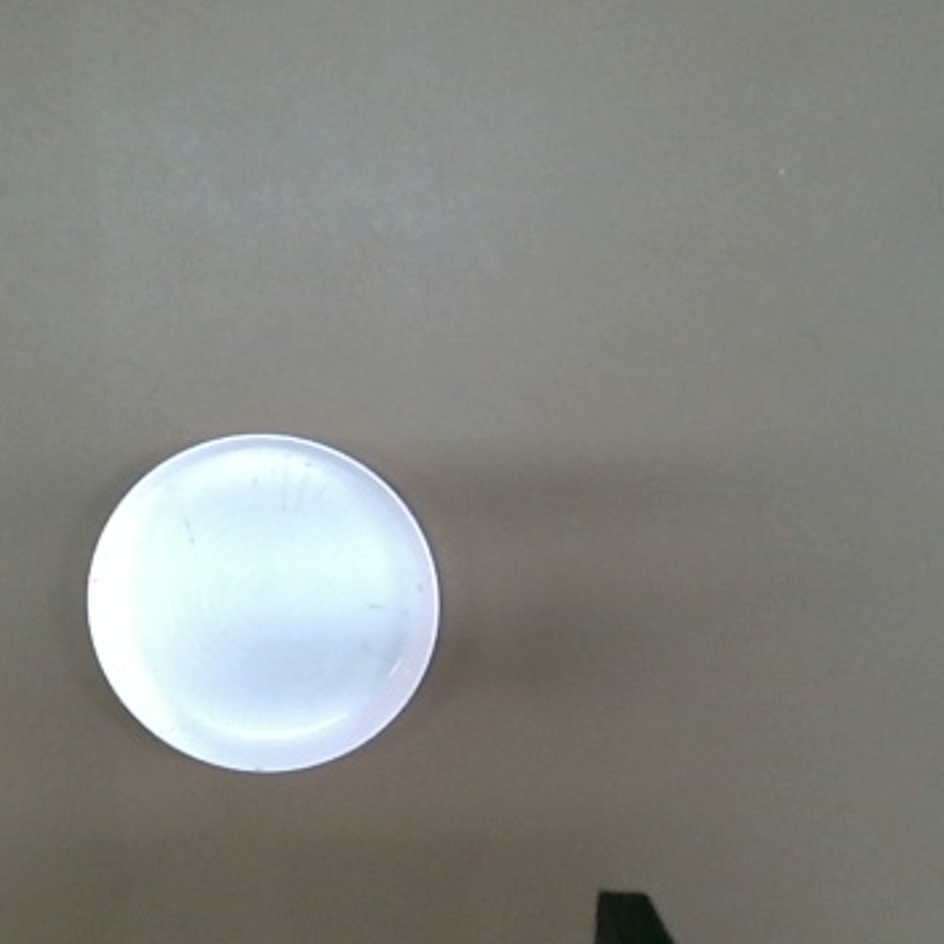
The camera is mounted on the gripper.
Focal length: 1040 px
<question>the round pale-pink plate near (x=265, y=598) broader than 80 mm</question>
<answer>Yes.</answer>
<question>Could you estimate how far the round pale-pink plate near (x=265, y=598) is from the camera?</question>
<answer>Its depth is about 55.9 cm.</answer>
